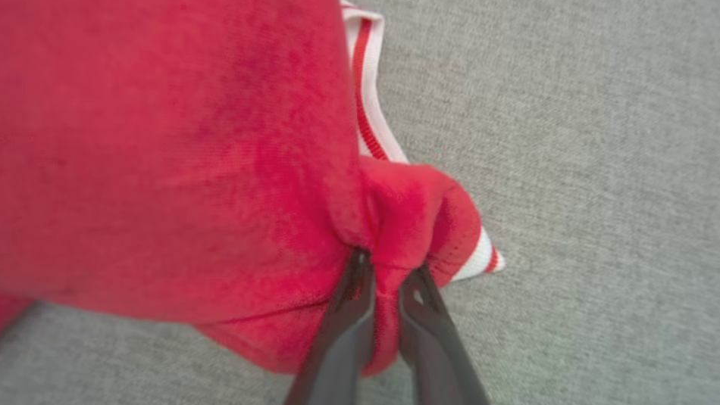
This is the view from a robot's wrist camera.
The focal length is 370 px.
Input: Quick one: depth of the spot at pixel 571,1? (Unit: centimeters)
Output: Roughly 13.2cm.
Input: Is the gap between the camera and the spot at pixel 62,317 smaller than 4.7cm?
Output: No.
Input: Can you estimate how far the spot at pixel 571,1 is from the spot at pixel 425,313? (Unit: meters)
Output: Around 0.127m, point to point.
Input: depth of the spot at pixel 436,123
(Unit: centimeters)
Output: The spot at pixel 436,123 sits about 11.5cm away.
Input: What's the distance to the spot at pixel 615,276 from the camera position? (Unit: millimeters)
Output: Depth: 101mm.
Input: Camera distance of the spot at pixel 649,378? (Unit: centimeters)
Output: Around 9.3cm.
